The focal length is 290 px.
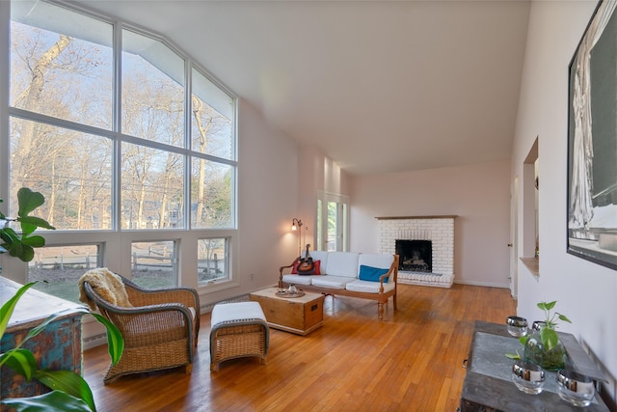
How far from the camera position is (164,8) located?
11.3 ft

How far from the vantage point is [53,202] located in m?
3.07

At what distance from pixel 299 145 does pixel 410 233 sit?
3293mm

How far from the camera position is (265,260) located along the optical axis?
548 centimetres

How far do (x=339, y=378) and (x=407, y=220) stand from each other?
5.04 meters

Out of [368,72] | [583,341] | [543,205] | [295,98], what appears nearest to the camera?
[583,341]

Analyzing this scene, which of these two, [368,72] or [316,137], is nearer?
[368,72]

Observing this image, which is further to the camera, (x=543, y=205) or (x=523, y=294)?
(x=523, y=294)

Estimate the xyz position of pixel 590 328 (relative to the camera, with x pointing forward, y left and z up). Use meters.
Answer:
(1.22, -1.17, -0.51)

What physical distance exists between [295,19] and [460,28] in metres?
1.76

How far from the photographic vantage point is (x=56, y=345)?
3.34ft

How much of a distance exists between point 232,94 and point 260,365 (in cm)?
415

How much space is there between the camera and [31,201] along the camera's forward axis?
7.09 feet

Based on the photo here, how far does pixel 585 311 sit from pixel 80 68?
4.70m

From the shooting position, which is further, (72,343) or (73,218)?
(73,218)

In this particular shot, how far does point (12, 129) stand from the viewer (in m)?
2.82

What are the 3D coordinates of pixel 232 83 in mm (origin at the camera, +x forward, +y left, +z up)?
(4770, 1228, 1986)

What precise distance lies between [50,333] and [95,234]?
274cm

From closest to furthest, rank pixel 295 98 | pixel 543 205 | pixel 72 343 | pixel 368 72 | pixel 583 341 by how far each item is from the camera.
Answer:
pixel 72 343
pixel 583 341
pixel 543 205
pixel 368 72
pixel 295 98

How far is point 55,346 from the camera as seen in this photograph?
1014 millimetres

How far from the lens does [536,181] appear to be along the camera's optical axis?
3.94m

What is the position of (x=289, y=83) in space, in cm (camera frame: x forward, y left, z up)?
(441, 28, 184)

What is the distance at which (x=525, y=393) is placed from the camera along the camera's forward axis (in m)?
0.98
